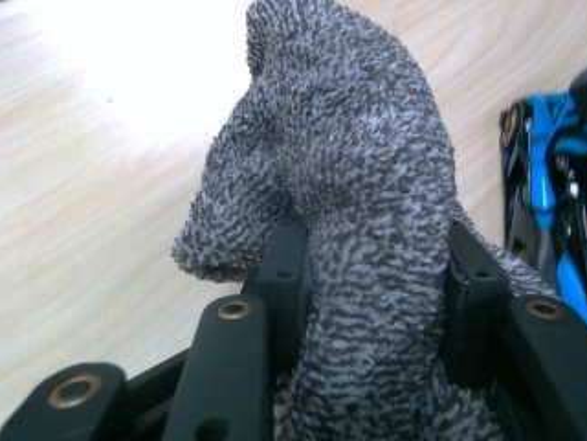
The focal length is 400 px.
I need the actual distance from the bunched cloth near x=353, y=184 to point x=52, y=127, not the on-screen one.

Close to 20.6 cm.

I'd like the distance from the camera to the bunched cloth near x=353, y=184.

Roughly 6.8 cm from the viewpoint.

Point x=360, y=237 vs point x=52, y=127: is the first one nearer the camera? True or false?

true

Work out how far point x=6, y=56 is from the camera's viewpoint.

Around 25.0 cm.

Judging from the image, how far is point x=360, y=237 from point x=132, y=342?

I get 12.4 cm.

Give me the direct distance from point x=6, y=56 to point x=321, y=394.

roughly 28.3 cm

